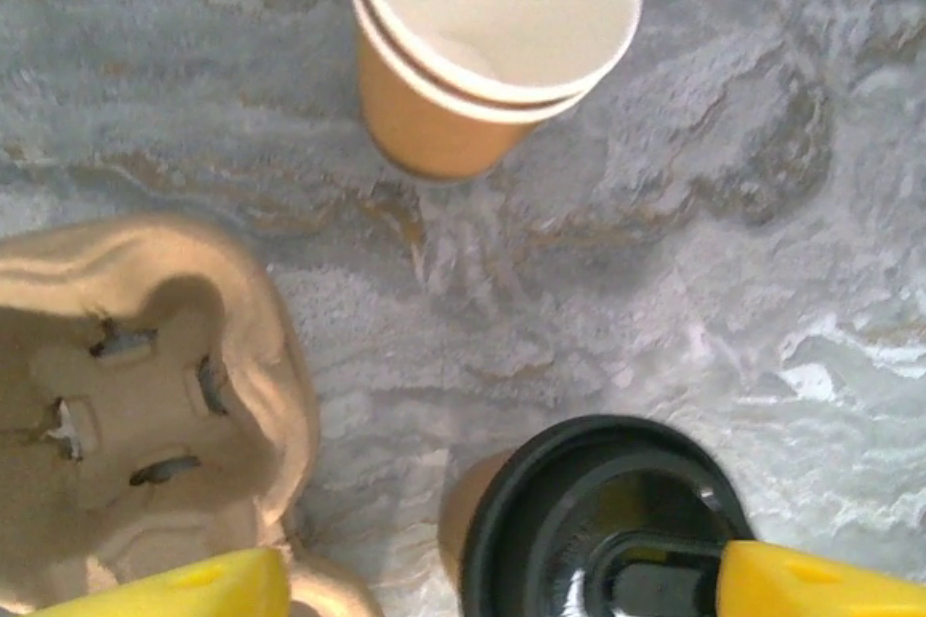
* **tool tip to the tray located at <132, 391> along axis:** 11.7 centimetres
* **fingertips → the lidded cup located at <604, 569>:** 7.4 centimetres
* **left/right shift for the tray located at <132, 391>:** Left 12.7 centimetres
